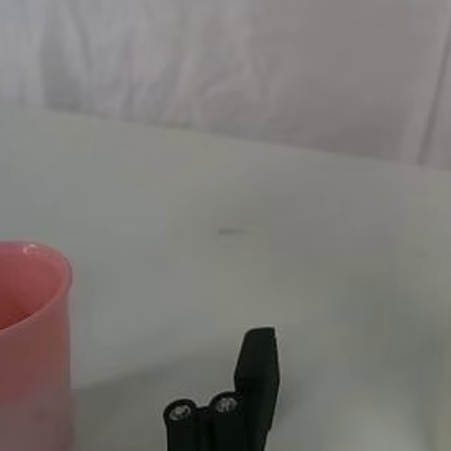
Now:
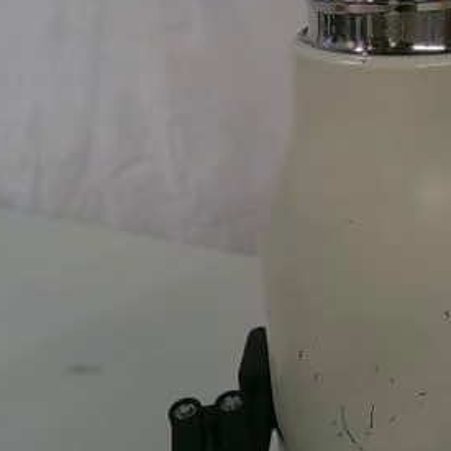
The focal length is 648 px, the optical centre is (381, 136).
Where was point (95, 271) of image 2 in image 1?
[207, 164]
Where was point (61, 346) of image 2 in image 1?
[201, 216]
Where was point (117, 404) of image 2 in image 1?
[261, 252]
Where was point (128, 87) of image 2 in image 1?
[214, 10]
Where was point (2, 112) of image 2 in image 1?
[97, 36]
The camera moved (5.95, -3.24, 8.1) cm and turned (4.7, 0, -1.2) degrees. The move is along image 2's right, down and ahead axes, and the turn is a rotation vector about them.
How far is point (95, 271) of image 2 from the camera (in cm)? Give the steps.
Same point in image 1: (207, 164)
Lens distortion: small
With the camera's turn undone = (207, 164) rotated by (-4.7, 0, 1.2) degrees = (205, 214)
Shift in x = 205 − 95 = 110 px
Pixels from centre = 205 − 381 = -176 px
Depth = (focal length × move right − pixels from centre × move ahead) / shift = (648 × 5.95 − (-176) × 8.1) / 110 = (3855.6 − (-1425.6)) / 110 = 5281.2 / 110 = 48.0 cm
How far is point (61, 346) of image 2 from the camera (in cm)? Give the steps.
Same point in image 1: (201, 216)
Lens distortion: small
With the camera's turn undone = (201, 216) rotated by (-4.7, 0, 1.2) degrees = (196, 267)
Shift in x = 196 − 61 = 135 px
Pixels from centre = 196 − 381 = -185 px
Depth = (focal length × move right − pixels from centre × move ahead) / shift = (648 × 5.95 − (-185) × 8.1) / 135 = (3855.6 − (-1498.5)) / 135 = 5354.1 / 135 = 39.7 cm
